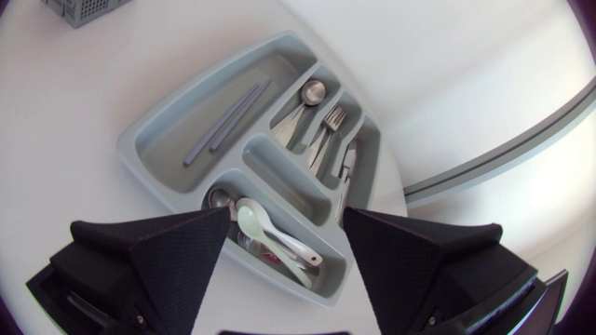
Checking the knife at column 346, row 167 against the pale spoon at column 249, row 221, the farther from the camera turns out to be the knife.
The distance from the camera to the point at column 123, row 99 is 174 millimetres.
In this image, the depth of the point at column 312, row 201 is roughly 256 millimetres.
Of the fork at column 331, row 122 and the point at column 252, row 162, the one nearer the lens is the point at column 252, row 162.
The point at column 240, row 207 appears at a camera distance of 203 millimetres.
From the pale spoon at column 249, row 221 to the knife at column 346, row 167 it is 223 millimetres.
